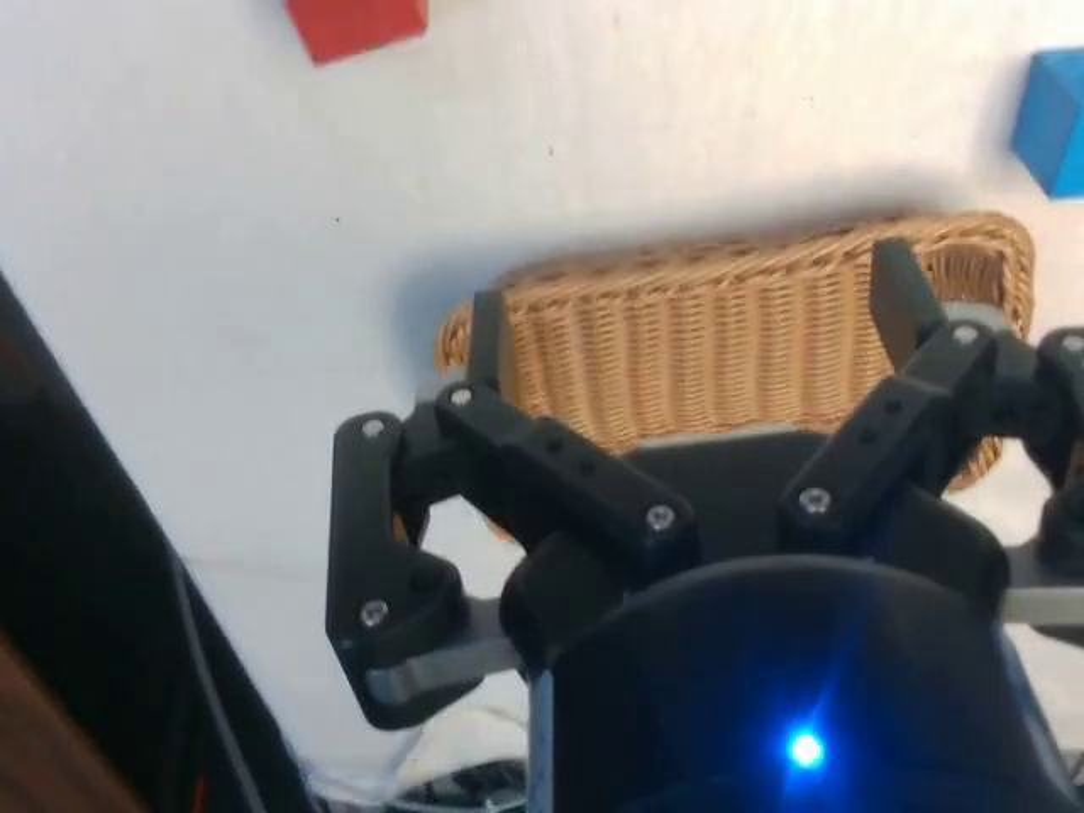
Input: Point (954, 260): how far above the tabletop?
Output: 0.9 in
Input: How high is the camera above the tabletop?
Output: 17.6 in
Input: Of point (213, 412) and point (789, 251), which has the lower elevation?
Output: Point (213, 412)
